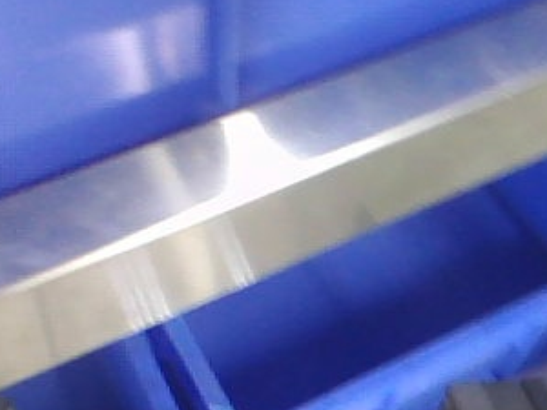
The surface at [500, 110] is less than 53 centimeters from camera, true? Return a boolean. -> true
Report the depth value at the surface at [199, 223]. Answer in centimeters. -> ~30.6 centimeters
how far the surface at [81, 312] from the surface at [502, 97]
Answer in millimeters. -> ~177 millimeters
